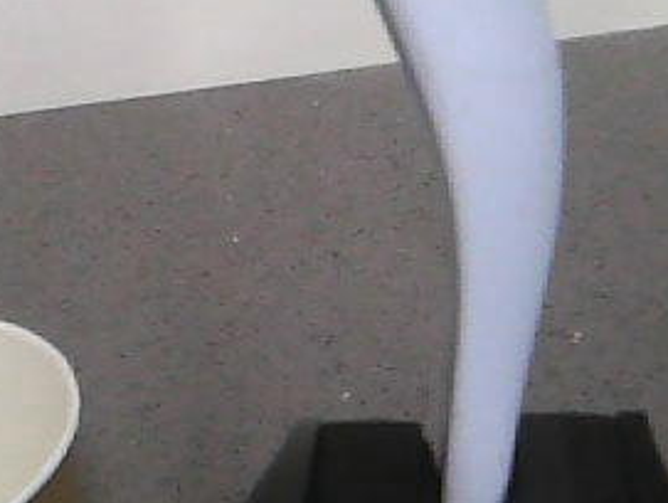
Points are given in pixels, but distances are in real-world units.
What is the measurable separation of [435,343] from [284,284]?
0.083m

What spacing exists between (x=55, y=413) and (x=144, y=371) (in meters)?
0.184

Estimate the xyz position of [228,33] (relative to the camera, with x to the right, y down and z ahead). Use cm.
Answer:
(-6.2, -12.7, 71.4)

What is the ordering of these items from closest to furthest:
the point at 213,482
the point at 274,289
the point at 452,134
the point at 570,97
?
1. the point at 452,134
2. the point at 213,482
3. the point at 274,289
4. the point at 570,97

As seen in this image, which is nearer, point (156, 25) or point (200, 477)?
point (200, 477)

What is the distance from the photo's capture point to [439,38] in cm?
9.9

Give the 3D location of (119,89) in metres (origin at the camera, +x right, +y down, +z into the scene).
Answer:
(-0.124, -0.094, 0.721)

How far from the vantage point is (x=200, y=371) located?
53.4 cm

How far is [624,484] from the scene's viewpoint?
0.101 meters

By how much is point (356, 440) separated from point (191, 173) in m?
0.555

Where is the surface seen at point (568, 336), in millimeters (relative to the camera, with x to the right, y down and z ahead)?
(104, 38, 534)

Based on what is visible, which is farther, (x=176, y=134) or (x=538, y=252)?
(x=176, y=134)

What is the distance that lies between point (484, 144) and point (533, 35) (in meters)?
0.011

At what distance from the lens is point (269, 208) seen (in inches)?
24.74

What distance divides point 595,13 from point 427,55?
27.16 inches

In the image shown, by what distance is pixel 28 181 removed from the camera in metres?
0.658

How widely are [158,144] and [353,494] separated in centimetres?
59.2

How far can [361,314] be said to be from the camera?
55.8cm

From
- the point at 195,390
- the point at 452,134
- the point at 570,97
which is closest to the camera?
the point at 452,134

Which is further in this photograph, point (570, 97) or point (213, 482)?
point (570, 97)

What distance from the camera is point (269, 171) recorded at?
2.144 feet

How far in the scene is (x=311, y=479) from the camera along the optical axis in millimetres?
104

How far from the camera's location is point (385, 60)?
0.743 m
